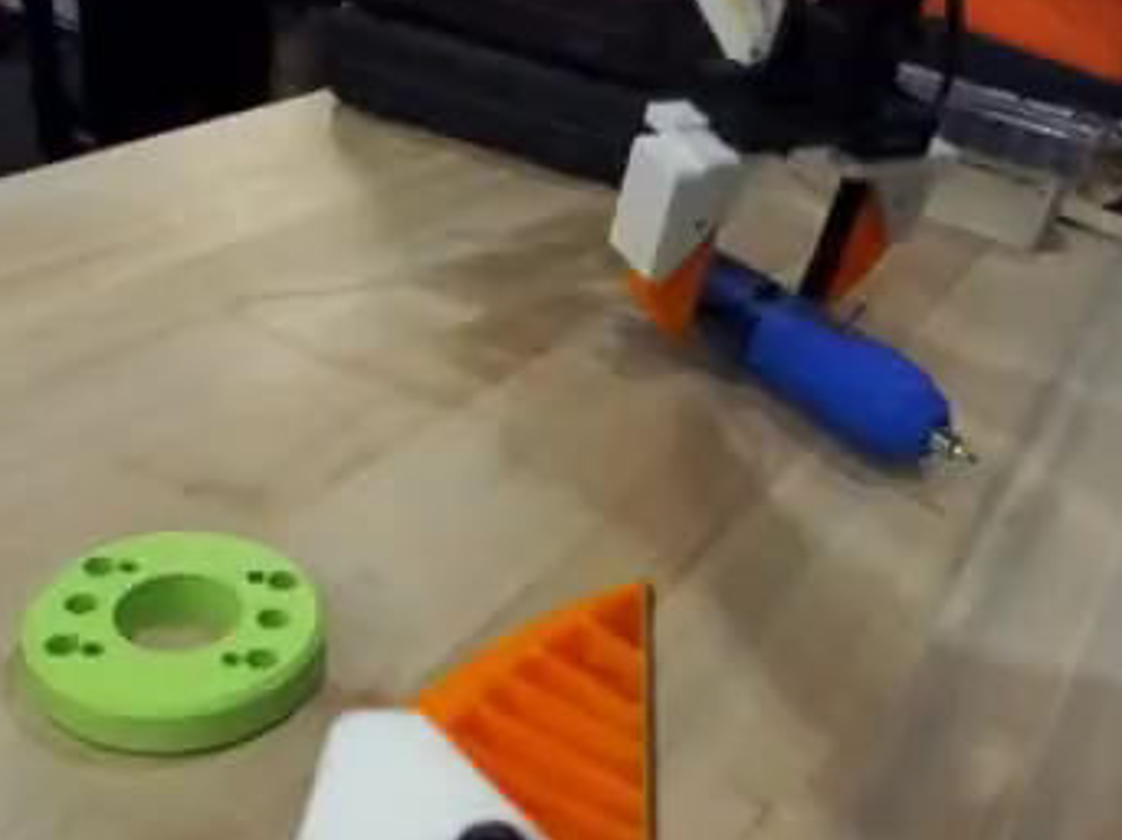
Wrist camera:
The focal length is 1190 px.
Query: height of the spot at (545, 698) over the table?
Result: 0.181 metres
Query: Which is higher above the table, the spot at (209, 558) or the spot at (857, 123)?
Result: The spot at (857, 123)
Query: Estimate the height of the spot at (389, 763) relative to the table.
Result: 0.189 metres
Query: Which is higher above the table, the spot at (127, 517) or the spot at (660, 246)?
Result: The spot at (660, 246)
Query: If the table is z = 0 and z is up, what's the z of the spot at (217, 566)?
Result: 0.020 metres
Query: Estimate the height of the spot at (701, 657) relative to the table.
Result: 0.000 metres
